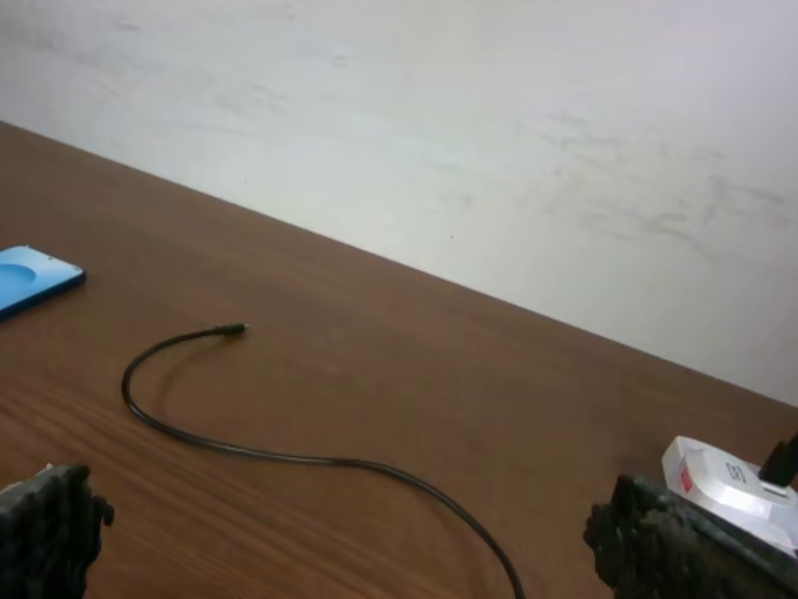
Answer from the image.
(1) To push the white adapter at (712,476) aside, should the gripper travel along the left or right part of the frame?
Solution: right
(2) Were the white adapter at (712,476) dragged directly toward the gripper, would it drift left or right in this view?
Solution: left
